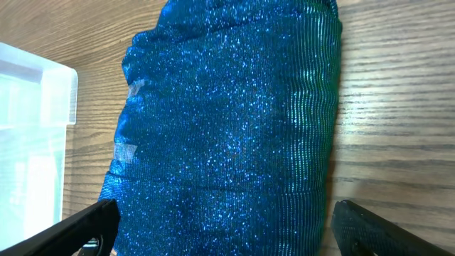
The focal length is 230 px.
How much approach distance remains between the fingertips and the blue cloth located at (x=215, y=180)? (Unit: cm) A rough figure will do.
Estimated 3 cm.
